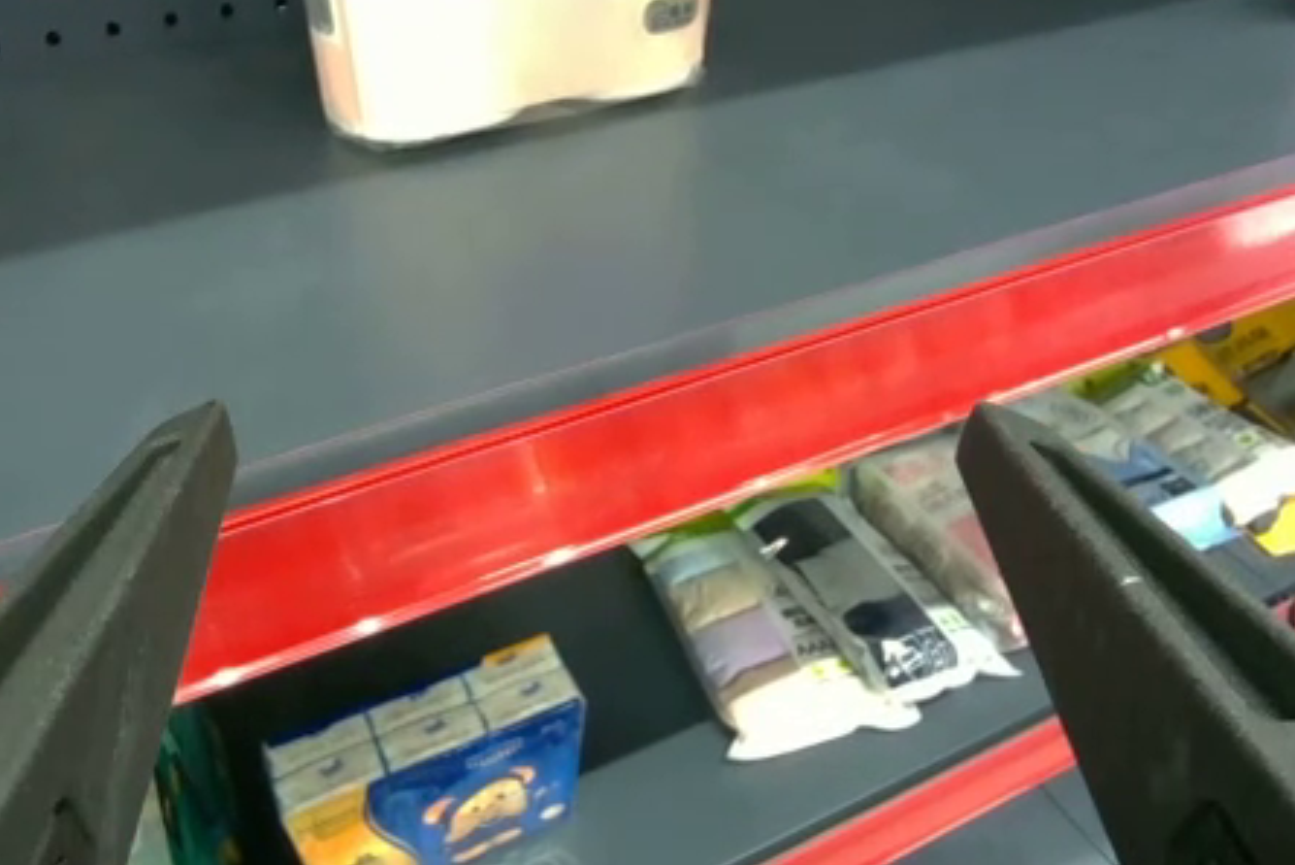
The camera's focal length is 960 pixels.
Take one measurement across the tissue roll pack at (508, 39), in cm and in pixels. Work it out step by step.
Actual size ≈ 15.1 cm
Edge pixels: (312, 39), (702, 39)
Apparent size = 702 − 312 = 390 px
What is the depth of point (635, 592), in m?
0.708
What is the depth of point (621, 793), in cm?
60.2
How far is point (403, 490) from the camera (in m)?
0.244
